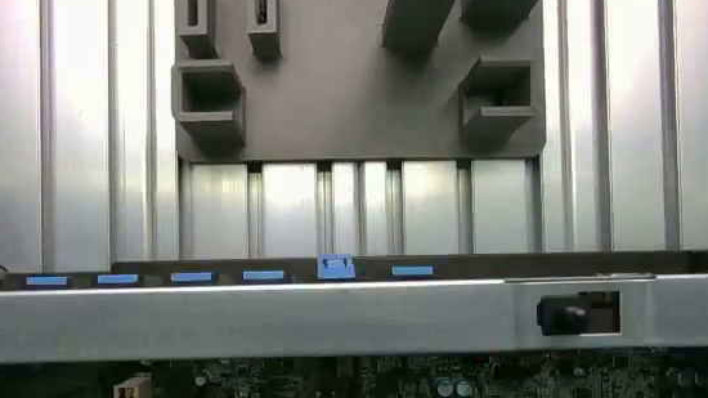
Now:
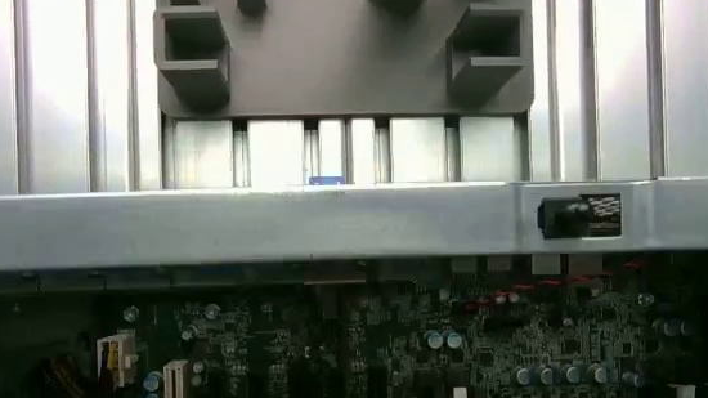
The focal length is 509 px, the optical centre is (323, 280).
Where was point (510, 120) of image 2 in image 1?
[522, 163]
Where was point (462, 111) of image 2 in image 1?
[474, 155]
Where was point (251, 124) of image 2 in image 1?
[266, 167]
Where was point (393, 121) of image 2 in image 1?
[405, 164]
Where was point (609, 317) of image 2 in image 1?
[621, 365]
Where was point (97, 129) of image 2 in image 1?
[116, 173]
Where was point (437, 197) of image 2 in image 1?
[439, 294]
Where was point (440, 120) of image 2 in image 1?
[452, 163]
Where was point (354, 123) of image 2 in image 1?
[367, 165]
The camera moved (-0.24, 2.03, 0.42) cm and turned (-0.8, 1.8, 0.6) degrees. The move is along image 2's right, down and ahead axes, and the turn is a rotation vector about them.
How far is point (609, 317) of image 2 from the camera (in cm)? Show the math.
Match in image 1: (621, 365)
Lens distortion: small
With the camera's turn undone = (621, 365) rotated by (0.8, -1.8, -0.6) degrees = (600, 353)
Disparity in y = 353 - 317 = 36 px
Pixels from centre = 353 - 280 = 73 px
Depth = (focal length * move down - pixels from centre * move ahead) / disparity = (509 * 2.03 - 73 * 0.42) / 36 = (1033.27 - 30.66) / 36 = 1002.61 / 36 = 27.9 cm
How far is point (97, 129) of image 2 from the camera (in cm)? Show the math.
Match in image 1: (116, 173)
Lens distortion: small
With the camera's turn undone = (116, 173) rotated by (0.8, -1.8, -0.6) degrees = (95, 166)
Disparity in y = 166 - 129 = 37 px
Pixels from centre = 166 - 280 = -114 px
Depth = (focal length * move down - pixels from centre * move ahead) / disparity = (509 * 2.03 - (-114) * 0.42) / 37 = (1033.27 - (-47.88)) / 37 = 1081.15 / 37 = 29.2 cm
